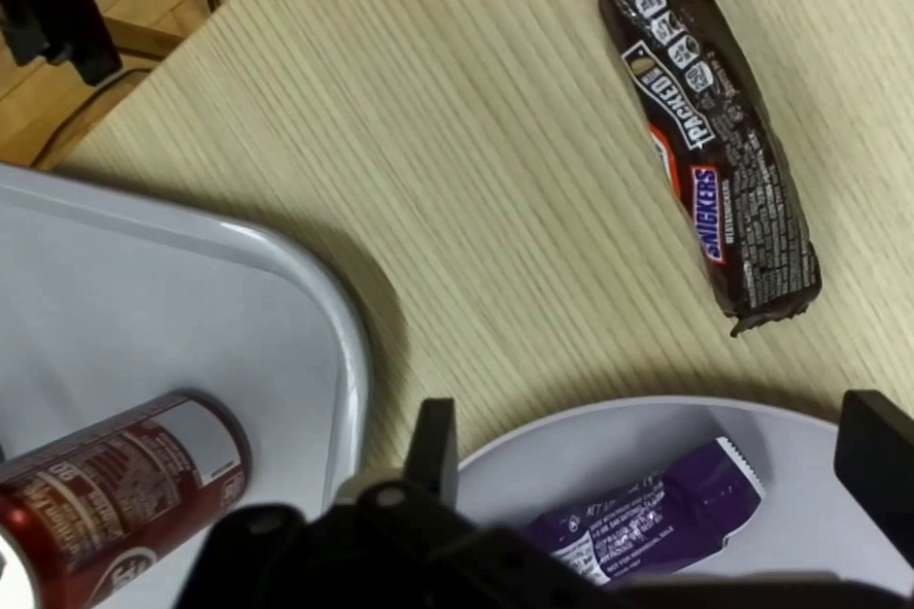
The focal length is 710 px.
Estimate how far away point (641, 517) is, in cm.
23.1
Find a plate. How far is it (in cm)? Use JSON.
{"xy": [592, 448], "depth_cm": 25.9}
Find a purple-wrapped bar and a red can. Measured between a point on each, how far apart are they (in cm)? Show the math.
Purple-wrapped bar: at (660, 523), depth ≈ 23.1 cm
Red can: at (30, 537), depth ≈ 21.0 cm
Offset across the image ≈ 19.1 cm
Depth offset = 23.1 - 21.0 = 2.1 cm
Total distance = √(offset across the image² + depth offset²) = √(19.1² + 2.1²) = 19.2 cm
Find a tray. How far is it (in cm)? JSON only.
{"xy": [86, 297], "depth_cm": 30.7}
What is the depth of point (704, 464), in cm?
22.7
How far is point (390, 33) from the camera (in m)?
0.25
